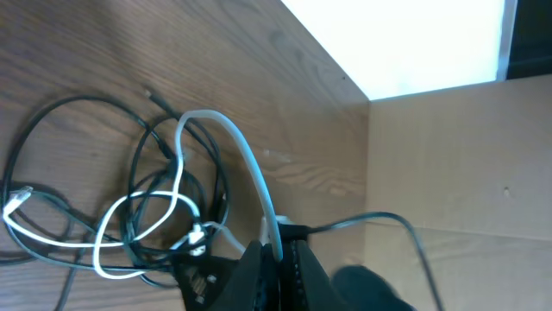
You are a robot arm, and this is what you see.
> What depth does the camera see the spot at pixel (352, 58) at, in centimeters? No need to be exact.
74 centimeters
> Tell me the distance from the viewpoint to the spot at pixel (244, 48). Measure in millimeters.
455 millimeters
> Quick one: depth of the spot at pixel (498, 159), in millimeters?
726 millimeters
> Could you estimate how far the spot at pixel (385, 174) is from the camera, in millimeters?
892 millimeters
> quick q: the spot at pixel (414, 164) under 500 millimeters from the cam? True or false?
False
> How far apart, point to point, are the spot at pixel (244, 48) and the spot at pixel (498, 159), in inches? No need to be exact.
28 inches
